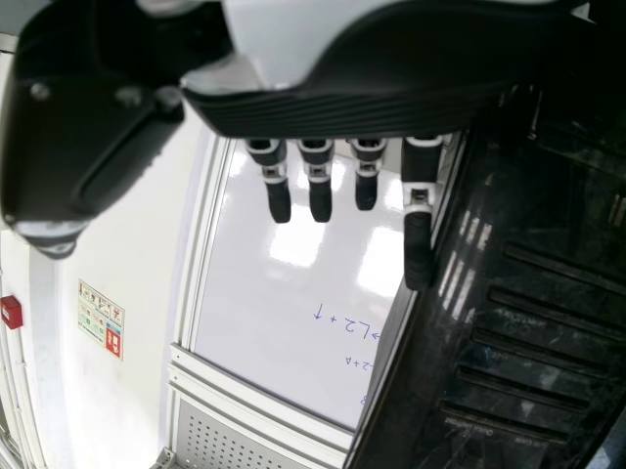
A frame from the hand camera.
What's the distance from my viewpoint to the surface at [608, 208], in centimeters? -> 6.3 centimeters
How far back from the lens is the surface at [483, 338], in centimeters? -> 7.7 centimeters
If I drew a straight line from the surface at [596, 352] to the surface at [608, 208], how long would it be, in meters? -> 0.032 meters
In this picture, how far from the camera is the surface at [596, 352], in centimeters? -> 6.8 centimeters
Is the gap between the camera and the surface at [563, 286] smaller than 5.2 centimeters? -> nope
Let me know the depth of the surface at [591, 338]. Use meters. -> 0.068 meters
